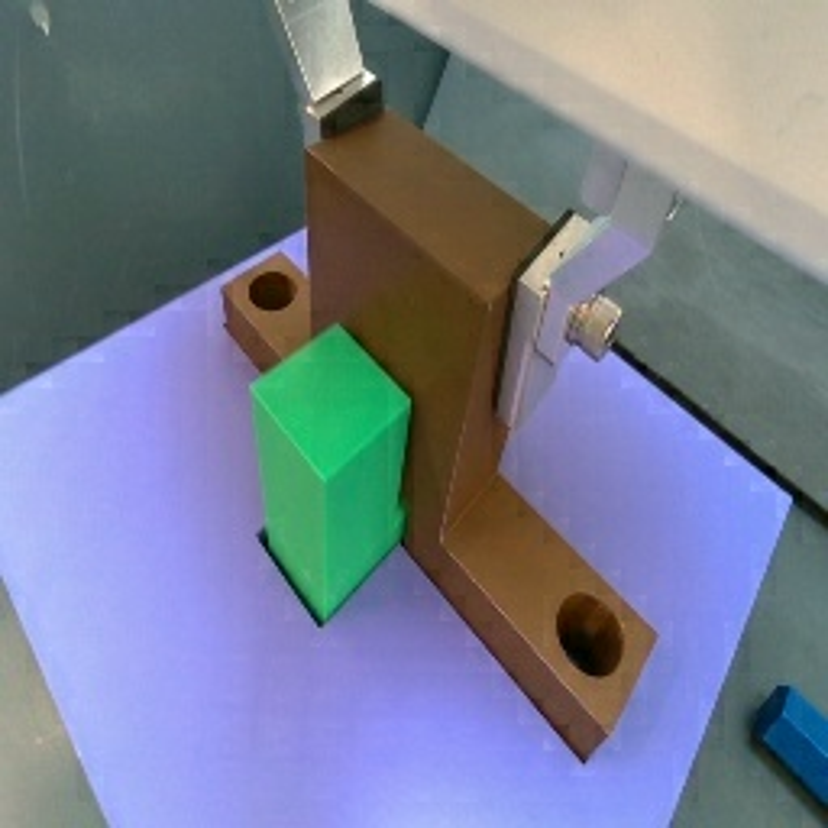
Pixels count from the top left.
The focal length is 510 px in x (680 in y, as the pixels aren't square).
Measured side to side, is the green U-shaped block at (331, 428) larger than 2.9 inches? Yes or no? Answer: No
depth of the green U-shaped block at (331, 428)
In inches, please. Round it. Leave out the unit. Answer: 5
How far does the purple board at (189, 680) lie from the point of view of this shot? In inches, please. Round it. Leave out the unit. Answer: 6
